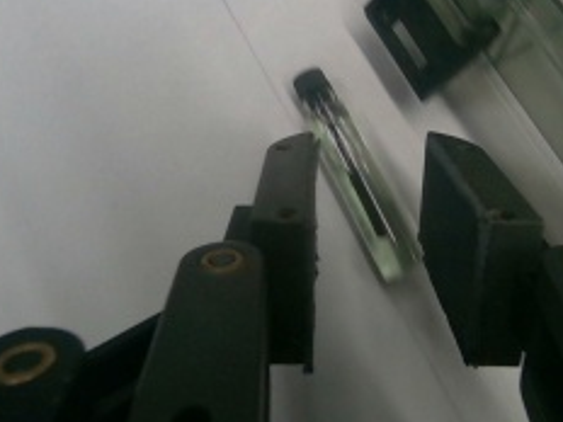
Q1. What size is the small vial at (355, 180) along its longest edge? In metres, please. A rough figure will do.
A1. It comes to about 0.05 m.

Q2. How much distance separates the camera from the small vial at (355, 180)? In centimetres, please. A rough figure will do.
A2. Looks like 12 cm.

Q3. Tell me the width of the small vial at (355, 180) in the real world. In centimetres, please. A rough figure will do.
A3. 1 cm, roughly.

